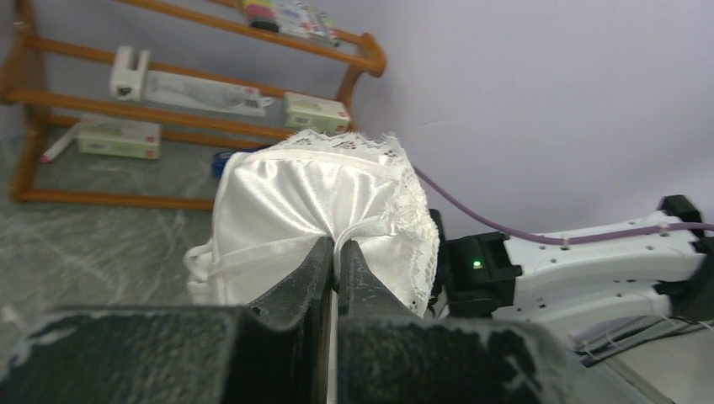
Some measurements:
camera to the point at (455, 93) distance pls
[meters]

0.698

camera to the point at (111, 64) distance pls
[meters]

0.549

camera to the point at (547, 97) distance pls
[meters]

0.620

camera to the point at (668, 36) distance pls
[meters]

0.510

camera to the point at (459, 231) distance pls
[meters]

0.815

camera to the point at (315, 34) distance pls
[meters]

0.552

